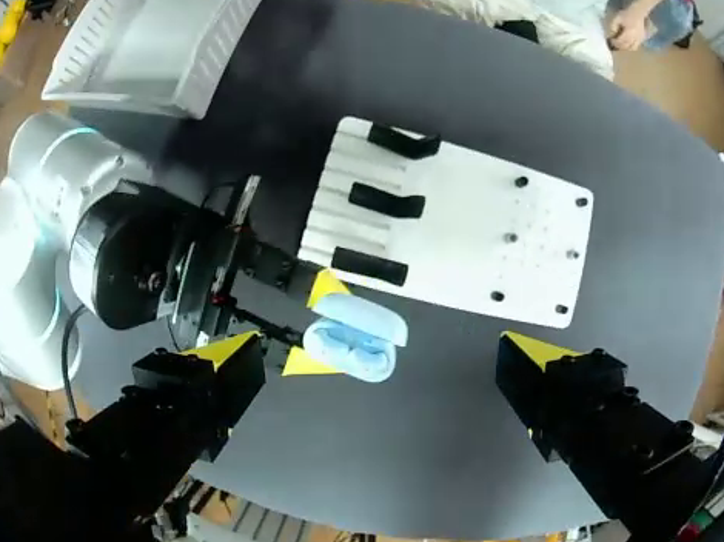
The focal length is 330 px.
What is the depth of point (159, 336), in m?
0.295
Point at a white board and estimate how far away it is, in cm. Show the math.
Pixel: (493, 247)
Endpoints: (430, 302), (471, 151)
Span in the image = sqrt((471 - 430)**2 + (302 - 151)**2) = 156 px
Physical span ~ 15.9 cm
Depth = focal length * physical span / span in the image = 330 * 15.9 / 156 = 33.6 cm
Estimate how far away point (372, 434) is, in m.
0.297
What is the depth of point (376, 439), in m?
0.296
